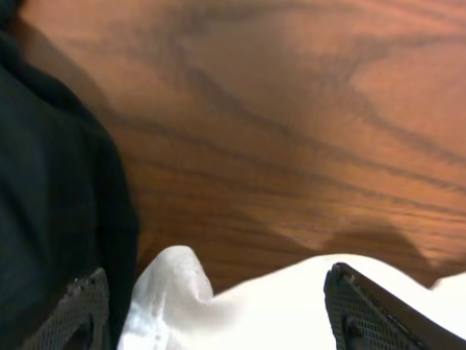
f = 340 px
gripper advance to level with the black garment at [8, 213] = 3.2 centimeters.
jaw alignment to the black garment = 7.6 centimeters to the left, then 0.1 centimeters up.
